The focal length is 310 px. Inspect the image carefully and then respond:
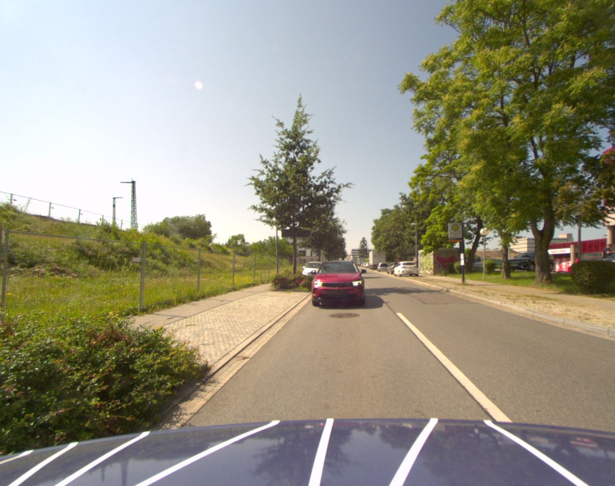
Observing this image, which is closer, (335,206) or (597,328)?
(597,328)

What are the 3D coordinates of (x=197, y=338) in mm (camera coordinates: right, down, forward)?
(-2331, 2051, 6668)

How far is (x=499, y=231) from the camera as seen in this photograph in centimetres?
1696

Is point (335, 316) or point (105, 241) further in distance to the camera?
point (105, 241)

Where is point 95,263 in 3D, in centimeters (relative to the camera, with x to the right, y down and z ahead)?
(-1362, 140, 2104)

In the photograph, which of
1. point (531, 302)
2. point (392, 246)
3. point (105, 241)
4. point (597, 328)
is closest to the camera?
point (597, 328)

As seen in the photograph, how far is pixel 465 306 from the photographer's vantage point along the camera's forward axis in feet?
32.9

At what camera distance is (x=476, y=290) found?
14.1 meters

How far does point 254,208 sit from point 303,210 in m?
2.65

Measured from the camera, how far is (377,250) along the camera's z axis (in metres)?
56.9

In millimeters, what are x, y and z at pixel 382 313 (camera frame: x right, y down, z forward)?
(2418, 2218, 9432)

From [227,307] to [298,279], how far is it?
20.2 feet

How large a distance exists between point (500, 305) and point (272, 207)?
11030mm

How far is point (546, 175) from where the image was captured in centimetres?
1336

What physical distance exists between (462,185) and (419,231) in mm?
31140

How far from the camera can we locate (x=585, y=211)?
28.5 ft

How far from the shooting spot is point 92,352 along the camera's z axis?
3.27m

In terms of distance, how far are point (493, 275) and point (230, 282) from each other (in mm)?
19107

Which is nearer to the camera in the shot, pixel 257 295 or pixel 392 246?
pixel 257 295

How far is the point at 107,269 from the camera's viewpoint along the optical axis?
2144cm

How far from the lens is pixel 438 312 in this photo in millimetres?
9087

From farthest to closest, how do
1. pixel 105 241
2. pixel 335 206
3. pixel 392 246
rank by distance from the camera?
pixel 392 246 → pixel 105 241 → pixel 335 206

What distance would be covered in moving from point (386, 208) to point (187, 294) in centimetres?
5052
